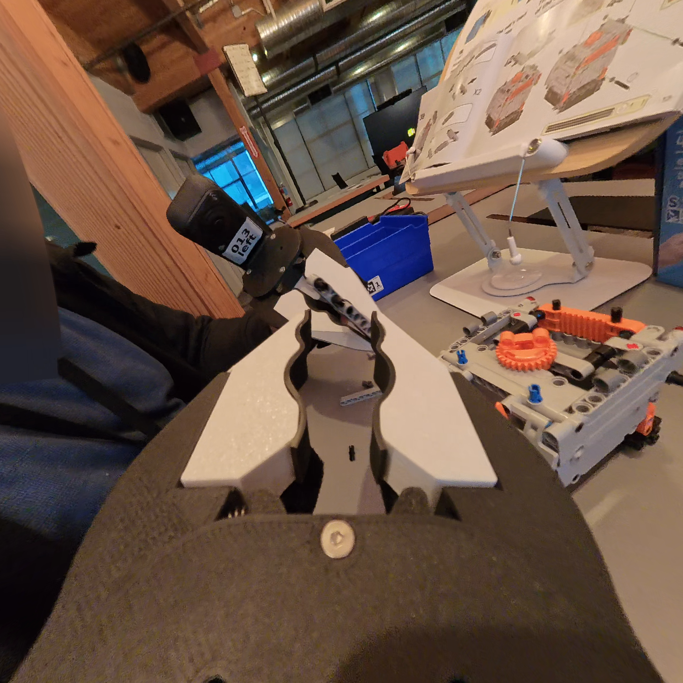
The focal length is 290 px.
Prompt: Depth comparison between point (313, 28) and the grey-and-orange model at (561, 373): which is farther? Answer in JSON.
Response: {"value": "point (313, 28)"}

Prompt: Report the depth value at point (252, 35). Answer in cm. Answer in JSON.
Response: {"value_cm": 394.5}

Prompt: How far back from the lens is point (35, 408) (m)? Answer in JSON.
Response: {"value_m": 0.240}

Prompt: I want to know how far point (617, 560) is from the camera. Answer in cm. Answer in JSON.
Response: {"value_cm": 15.4}

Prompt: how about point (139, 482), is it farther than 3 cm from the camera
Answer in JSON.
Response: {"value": true}

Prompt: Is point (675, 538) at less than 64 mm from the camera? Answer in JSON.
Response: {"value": false}

